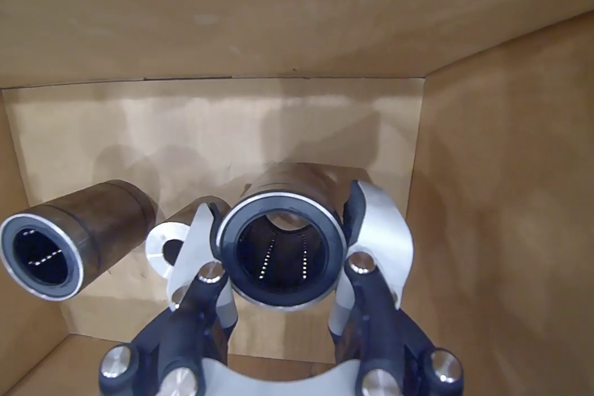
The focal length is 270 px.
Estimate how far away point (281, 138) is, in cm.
16.7
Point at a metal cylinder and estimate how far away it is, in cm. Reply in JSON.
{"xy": [70, 240], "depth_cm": 12.6}
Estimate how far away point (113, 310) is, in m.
0.225
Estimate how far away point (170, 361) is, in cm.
6.3
